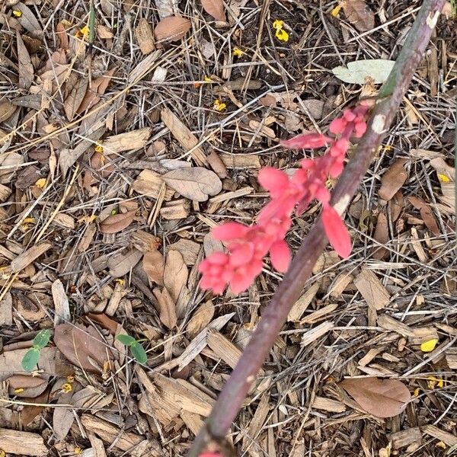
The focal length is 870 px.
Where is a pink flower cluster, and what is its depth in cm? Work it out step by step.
Location: (283, 209)
Edges: (215, 292), (367, 106)
Size in pixels = √((367 - 215)² + (292 - 106)²) = 240 px
Real size ≈ 11.7 cm
Depth = focal length · real size / size in pixels = 870 · 11.7 / 240 = 42.4 cm
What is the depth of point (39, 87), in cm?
62.6
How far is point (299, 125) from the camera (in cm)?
60.1
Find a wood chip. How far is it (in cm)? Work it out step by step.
Location: (183, 136)
Edges: (162, 110), (206, 164)
Size in pixels = √((206 - 162)² + (164 - 110)²) = 70 px
Real size ≈ 4.9 cm
Depth = focal length · real size / size in pixels = 870 · 4.9 / 70 = 60.9 cm
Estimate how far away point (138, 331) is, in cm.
61.3
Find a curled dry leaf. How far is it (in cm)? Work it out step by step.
Location: (378, 395)
Edges: (339, 385), (407, 403)
Size in pixels = √((407 - 339)² + (403 - 385)²) = 70 px
Real size ≈ 4.8 cm
Depth = focal length · real size / size in pixels = 870 · 4.8 / 70 = 59.7 cm
